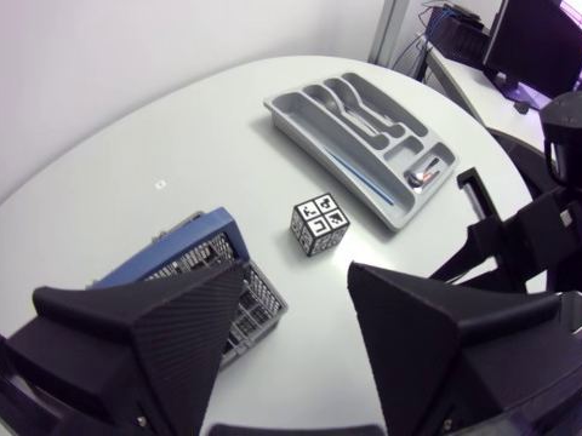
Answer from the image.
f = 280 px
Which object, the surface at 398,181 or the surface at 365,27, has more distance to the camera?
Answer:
the surface at 365,27
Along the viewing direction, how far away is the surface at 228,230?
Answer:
approximately 20.9 cm
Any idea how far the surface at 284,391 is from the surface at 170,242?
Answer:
approximately 26.0 cm
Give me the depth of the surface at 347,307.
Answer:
approximately 37.7 cm
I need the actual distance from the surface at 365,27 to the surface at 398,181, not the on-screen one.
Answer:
approximately 91.9 cm
